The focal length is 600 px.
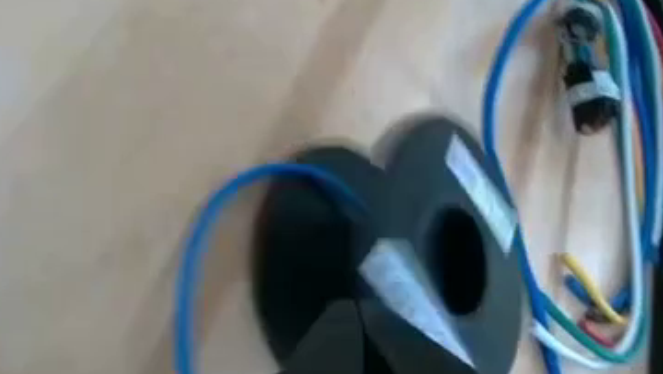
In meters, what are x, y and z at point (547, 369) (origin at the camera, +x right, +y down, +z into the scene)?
(0.090, 0.076, 0.248)

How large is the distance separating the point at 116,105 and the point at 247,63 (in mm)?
39

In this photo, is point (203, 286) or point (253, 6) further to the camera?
point (253, 6)

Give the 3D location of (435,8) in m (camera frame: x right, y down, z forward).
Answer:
(0.038, -0.065, 0.225)

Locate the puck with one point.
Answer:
[417,258]

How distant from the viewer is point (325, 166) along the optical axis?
0.15 metres

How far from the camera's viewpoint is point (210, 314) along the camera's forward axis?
0.12 metres

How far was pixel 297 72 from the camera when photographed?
0.520 feet

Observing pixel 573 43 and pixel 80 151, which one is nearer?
pixel 80 151

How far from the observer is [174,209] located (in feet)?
0.40

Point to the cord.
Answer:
(186, 297)

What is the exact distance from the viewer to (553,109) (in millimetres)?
308

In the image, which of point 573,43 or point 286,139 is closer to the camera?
point 286,139

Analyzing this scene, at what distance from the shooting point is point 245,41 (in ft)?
0.48

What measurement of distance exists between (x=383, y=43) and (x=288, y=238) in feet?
0.28

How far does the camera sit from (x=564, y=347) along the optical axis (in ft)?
0.82

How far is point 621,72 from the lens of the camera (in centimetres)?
37.1

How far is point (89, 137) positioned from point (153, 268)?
2.8cm

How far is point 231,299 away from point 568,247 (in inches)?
8.58
